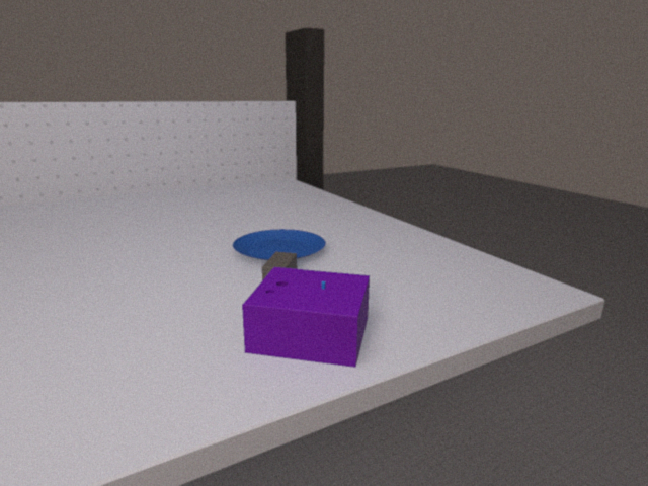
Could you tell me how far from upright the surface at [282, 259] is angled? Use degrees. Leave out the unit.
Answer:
89
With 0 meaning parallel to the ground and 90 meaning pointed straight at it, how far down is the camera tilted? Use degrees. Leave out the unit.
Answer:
19
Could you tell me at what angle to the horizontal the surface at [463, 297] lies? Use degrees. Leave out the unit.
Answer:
0
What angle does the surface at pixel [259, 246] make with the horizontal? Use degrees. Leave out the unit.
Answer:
2
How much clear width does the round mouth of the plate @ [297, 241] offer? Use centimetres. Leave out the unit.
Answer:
14.9
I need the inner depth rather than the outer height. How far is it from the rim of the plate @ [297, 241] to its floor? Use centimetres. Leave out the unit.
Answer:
1.1
